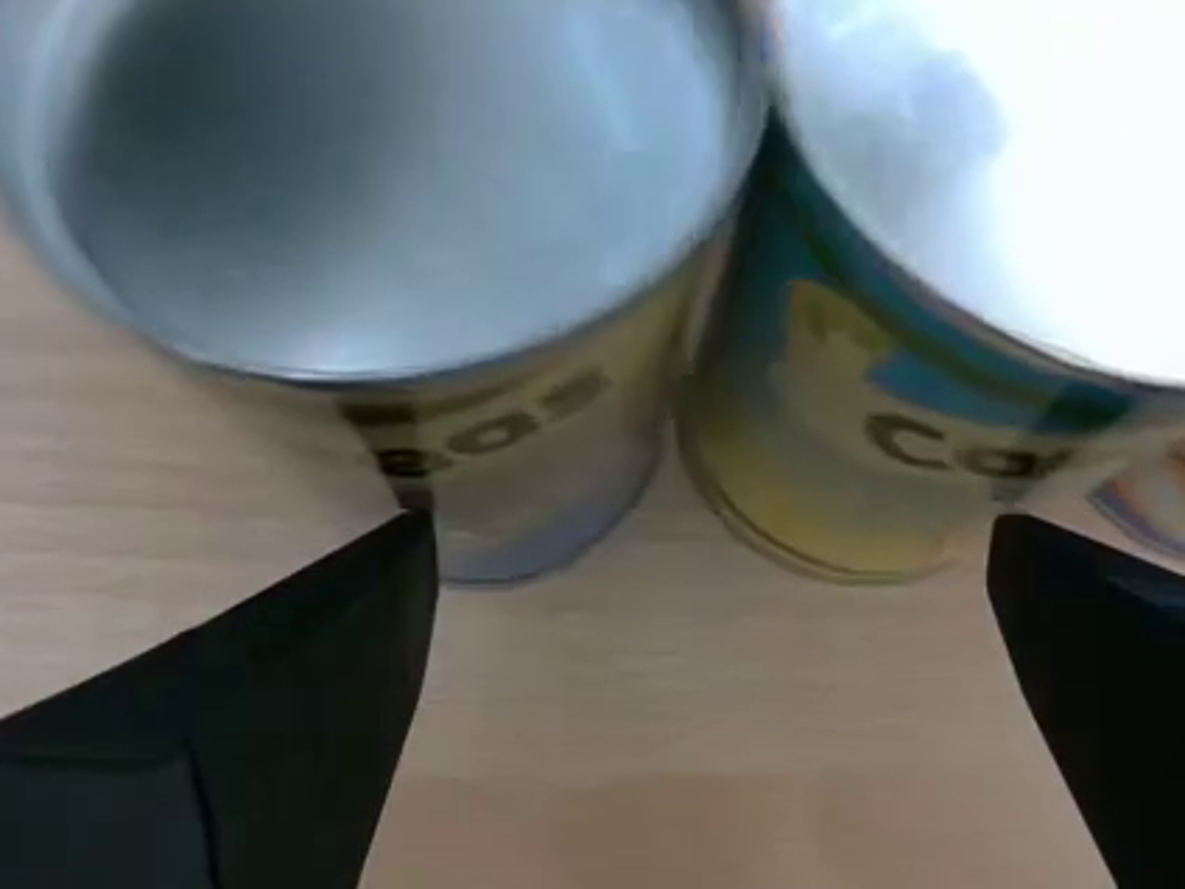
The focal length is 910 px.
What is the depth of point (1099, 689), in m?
0.086
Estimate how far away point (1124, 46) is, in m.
0.094
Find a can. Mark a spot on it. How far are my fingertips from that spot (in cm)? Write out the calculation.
Where the fingertips would meet: at (729, 546), depth ≈ 10.9 cm
Can: at (373, 107), depth ≈ 9.2 cm
Forward = object depth - fingertip depth = 9.2 - 10.9 = -1.7 cm
Right of the fingertips ≈ -3.8 cm
Down from the fingertips ≈ -4.7 cm
Total distance = √(forward² + right² + down²) = √((-1.7)² + (-3.8)² + (-4.7)²) = 6.3 cm
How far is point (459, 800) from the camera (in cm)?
15.9
